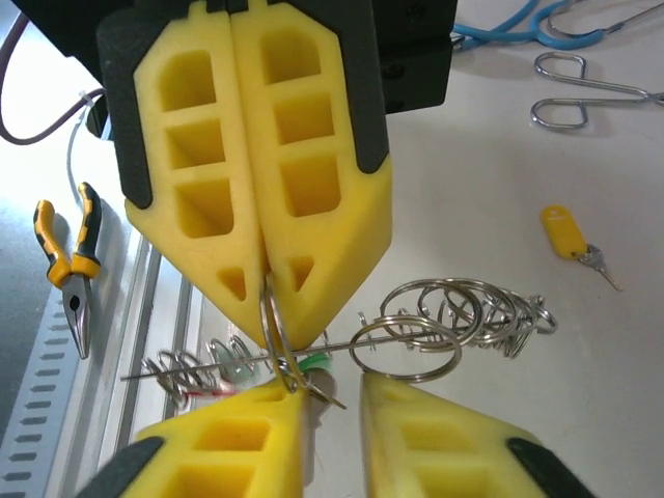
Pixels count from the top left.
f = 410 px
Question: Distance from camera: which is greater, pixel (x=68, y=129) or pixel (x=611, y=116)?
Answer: pixel (x=68, y=129)

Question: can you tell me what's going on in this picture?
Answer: yellow gripper fingers are reaching over a cluster of metal rings and coils on a pale surface, with pliers, a tagged key and some other hand tools lying around.

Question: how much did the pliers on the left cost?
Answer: i can't tell what they cost from a photo.

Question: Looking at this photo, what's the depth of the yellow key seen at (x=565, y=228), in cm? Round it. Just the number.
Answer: 30

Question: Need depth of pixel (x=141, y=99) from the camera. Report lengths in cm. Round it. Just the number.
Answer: 8

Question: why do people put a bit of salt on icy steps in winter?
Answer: salt lowers the freezing point of water, so the ice melts and the steps get less slippery.

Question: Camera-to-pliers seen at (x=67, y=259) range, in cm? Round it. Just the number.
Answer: 32

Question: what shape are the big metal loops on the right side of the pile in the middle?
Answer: round rings

